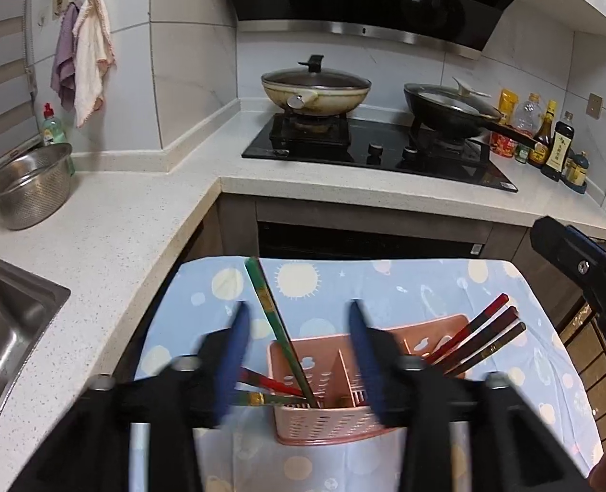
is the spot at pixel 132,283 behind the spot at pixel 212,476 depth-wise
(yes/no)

yes

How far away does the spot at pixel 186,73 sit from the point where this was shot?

62.0cm

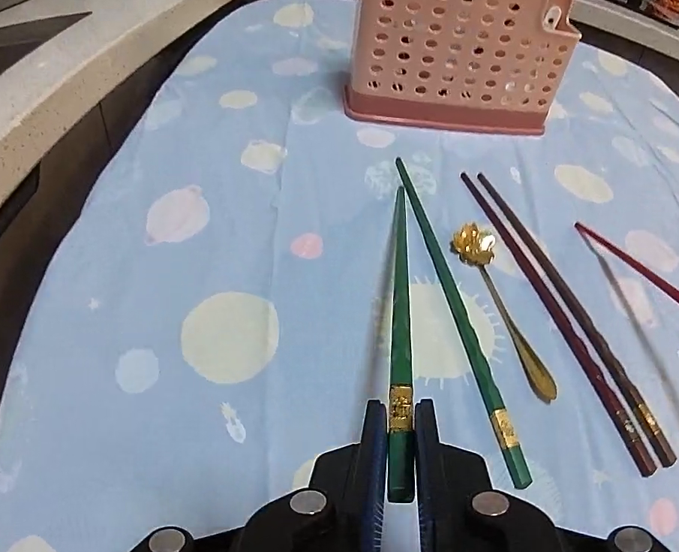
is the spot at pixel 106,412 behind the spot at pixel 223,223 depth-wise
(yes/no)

no

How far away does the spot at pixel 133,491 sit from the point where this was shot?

17.3cm

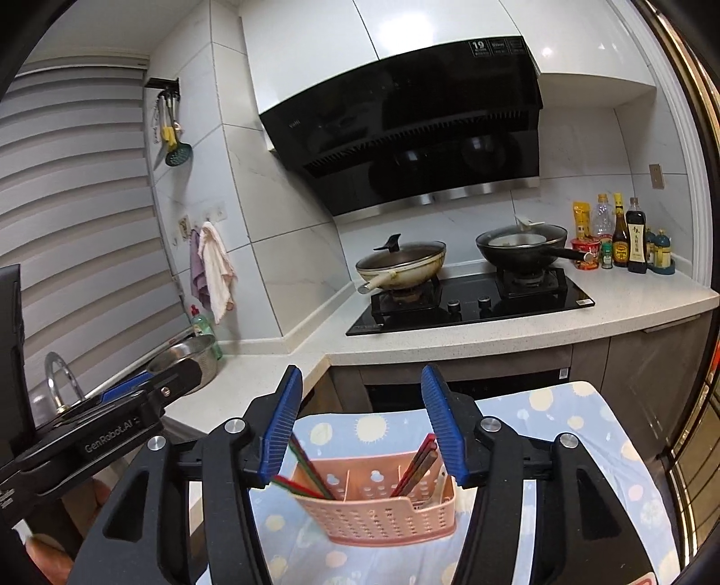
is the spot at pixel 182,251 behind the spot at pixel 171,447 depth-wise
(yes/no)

yes

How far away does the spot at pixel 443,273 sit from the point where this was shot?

114.9cm

